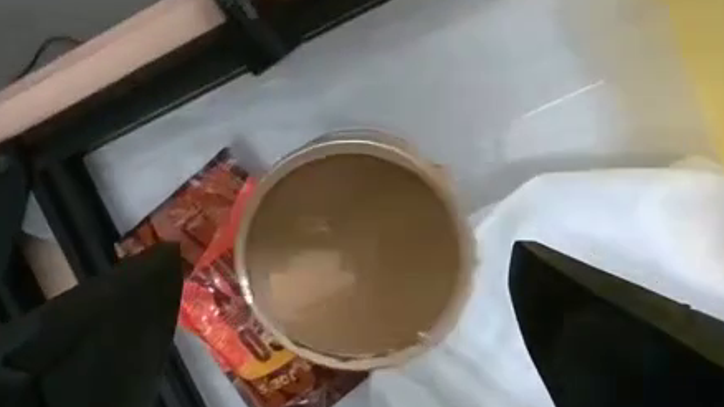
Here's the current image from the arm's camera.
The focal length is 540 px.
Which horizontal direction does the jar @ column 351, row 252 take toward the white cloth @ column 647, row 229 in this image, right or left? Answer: right
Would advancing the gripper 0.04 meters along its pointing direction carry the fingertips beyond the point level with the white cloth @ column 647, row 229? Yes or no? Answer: no
